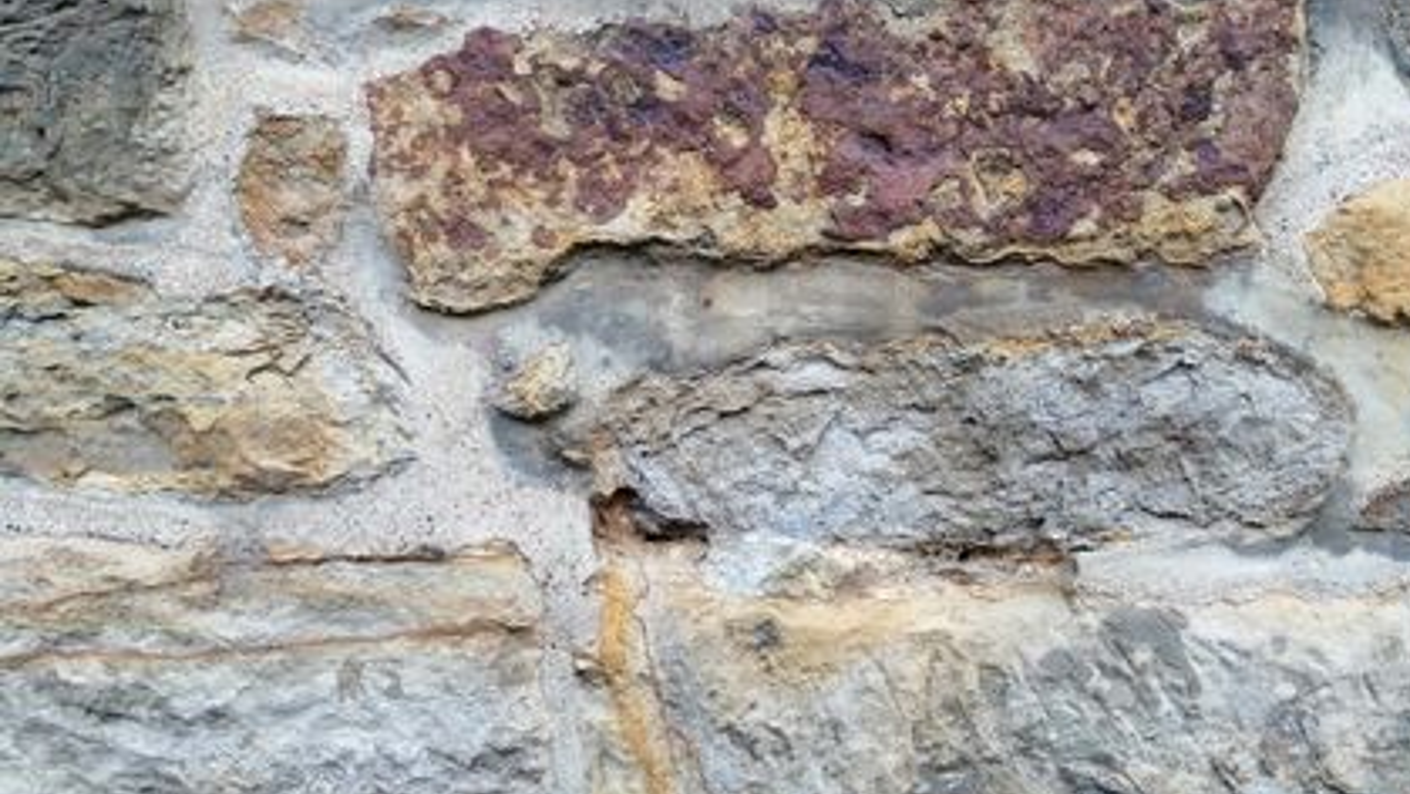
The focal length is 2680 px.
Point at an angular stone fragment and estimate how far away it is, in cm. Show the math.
Location: (846, 132)
Edges: (375, 166), (1297, 99)
Size in pixels = sqrt((1297 - 375)**2 + (166 - 99)**2) = 924 px
True size ~ 41.0 cm
Depth = focal length * true size / size in pixels = 2680 * 41.0 / 924 = 118.9 cm
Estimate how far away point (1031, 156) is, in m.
1.191
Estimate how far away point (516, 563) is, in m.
1.251
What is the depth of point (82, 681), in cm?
126.5
